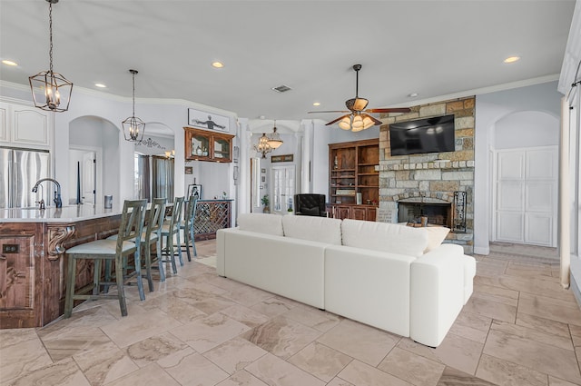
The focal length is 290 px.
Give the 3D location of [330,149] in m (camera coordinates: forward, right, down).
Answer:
(7.82, 1.11, -1.19)

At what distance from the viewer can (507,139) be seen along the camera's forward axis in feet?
19.4

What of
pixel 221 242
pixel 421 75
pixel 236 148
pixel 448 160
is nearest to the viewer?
pixel 221 242

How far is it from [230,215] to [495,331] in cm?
523

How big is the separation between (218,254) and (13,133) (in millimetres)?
3930

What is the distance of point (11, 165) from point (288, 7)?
4.89 meters

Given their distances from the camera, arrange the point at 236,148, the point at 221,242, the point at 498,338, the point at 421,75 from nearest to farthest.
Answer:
1. the point at 498,338
2. the point at 221,242
3. the point at 421,75
4. the point at 236,148

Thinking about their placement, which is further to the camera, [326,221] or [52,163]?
[52,163]

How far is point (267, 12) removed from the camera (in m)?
2.77

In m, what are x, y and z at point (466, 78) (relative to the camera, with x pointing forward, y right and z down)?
(4.46, 2.75, -1.79)

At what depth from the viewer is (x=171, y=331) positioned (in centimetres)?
227

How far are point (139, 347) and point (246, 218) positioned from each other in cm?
168

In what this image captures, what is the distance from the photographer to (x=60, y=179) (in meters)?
4.93

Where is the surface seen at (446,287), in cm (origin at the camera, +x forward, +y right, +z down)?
(208, 113, 69)

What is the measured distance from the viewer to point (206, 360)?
189 centimetres

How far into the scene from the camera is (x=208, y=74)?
14.1ft

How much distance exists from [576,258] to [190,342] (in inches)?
189

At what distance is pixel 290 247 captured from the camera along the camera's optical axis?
279 cm

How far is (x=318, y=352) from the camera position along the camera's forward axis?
6.50 ft

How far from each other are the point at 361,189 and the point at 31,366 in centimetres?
671

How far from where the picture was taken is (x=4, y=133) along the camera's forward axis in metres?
4.40

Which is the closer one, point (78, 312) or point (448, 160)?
point (78, 312)

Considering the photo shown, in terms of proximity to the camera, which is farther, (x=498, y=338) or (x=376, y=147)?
(x=376, y=147)
